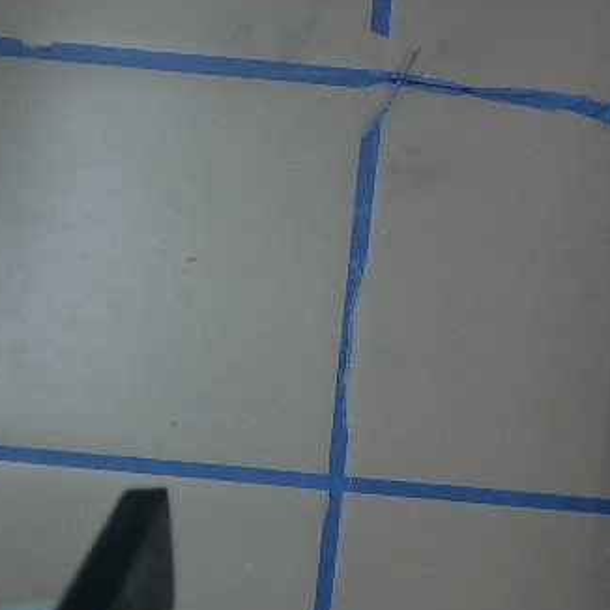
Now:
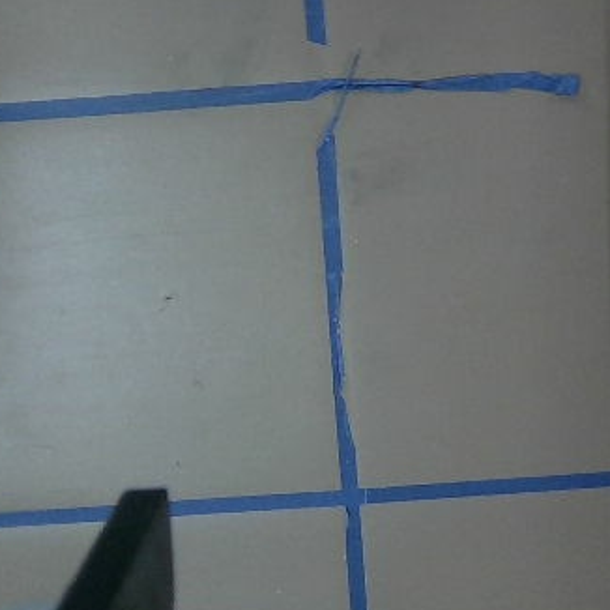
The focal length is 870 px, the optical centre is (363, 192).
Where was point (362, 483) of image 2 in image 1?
[348, 471]
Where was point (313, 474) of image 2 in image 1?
[303, 454]
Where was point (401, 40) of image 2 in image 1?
[460, 44]
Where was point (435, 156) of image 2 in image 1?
[474, 162]
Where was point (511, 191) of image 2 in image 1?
[542, 209]
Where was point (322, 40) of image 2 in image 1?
[385, 32]
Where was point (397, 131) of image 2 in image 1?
[441, 133]
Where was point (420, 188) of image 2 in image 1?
[454, 191]
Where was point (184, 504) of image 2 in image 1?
[171, 465]
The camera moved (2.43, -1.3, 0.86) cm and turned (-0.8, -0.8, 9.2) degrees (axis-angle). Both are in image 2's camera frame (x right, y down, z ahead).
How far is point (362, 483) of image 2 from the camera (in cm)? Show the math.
Same point in image 1: (348, 471)
Lens distortion: small
Without the rotation = (348, 471) rotated by (0.8, 0.8, -9.2) degrees = (404, 456)
Shift in x = 404 - 362 = 42 px
Pixels from centre = 404 - 363 = 41 px
Depth = (focal length * move right - pixels from centre * move ahead) / shift = (870 * 2.43 - 41 * 0.86) / 42 = (2114.1 - 35.26) / 42 = 2078.84 / 42 = 49.5 cm
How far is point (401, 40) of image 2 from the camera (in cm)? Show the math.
Same point in image 1: (460, 44)
Lens distortion: small
Without the rotation = (460, 44) rotated by (0.8, 0.8, -9.2) degrees = (447, 17)
Shift in x = 447 - 401 = 46 px
Pixels from centre = 447 - 363 = 84 px
Depth = (focal length * move right - pixels from centre * move ahead) / shift = (870 * 2.43 - 84 * 0.86) / 46 = (2114.1 - 72.24) / 46 = 2041.86 / 46 = 44.4 cm
